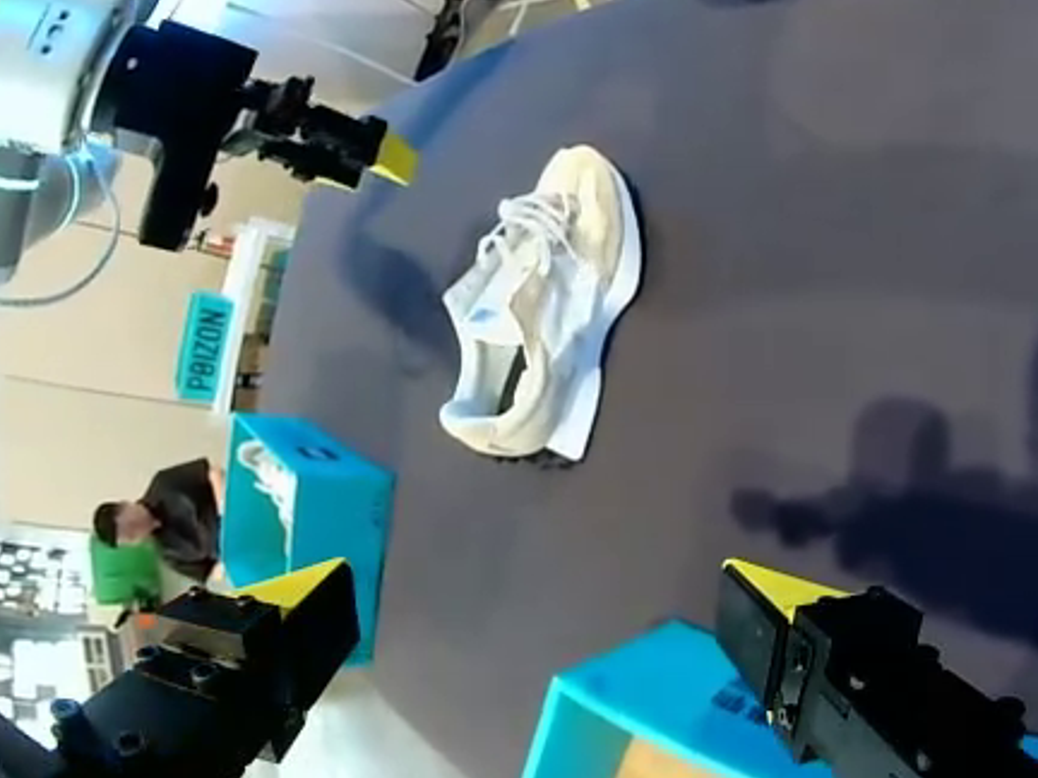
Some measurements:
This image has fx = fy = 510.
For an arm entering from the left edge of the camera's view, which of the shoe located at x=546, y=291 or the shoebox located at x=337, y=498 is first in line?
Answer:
The shoebox
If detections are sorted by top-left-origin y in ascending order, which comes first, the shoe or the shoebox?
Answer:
The shoe
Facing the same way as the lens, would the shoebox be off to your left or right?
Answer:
Left
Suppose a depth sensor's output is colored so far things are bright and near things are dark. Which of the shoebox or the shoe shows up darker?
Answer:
The shoe
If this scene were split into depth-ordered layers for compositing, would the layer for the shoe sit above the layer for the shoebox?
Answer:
Yes
